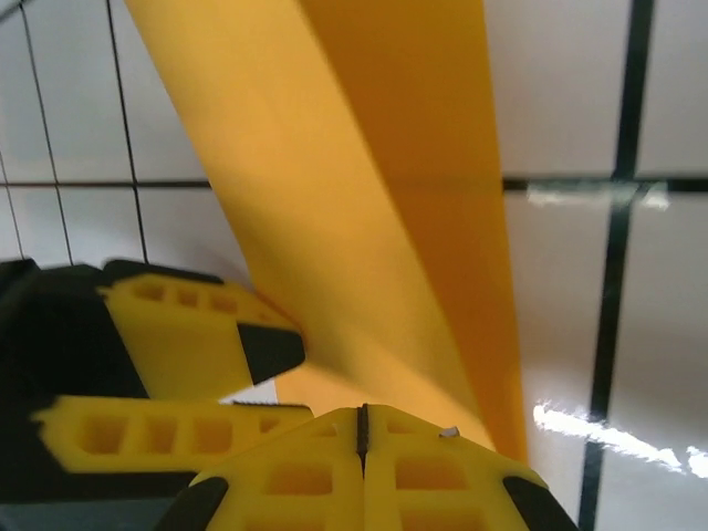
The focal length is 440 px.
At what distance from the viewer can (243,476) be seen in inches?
2.55

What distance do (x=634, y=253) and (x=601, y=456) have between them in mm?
48

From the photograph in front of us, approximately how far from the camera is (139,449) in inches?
3.76

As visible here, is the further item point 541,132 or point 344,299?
point 344,299

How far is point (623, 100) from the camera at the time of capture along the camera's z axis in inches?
3.26

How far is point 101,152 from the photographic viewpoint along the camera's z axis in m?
0.220

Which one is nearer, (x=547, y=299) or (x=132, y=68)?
(x=547, y=299)

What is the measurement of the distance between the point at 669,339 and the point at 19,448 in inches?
5.23

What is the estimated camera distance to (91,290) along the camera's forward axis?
0.132 metres

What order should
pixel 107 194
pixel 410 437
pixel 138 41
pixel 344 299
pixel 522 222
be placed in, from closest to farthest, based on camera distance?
pixel 410 437, pixel 522 222, pixel 344 299, pixel 138 41, pixel 107 194

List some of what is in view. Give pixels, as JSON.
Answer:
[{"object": "paper", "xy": [365, 221]}]

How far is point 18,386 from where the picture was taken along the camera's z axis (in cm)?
11.6

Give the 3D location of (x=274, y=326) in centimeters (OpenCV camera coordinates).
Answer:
(-2.6, 1.9, 14.4)

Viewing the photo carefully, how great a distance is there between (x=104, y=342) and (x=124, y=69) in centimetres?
12.6

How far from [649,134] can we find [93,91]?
0.765 ft

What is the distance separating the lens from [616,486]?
0.098m

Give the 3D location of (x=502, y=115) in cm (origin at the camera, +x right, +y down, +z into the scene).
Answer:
(3.3, -3.5, 9.7)

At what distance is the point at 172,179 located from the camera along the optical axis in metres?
0.185
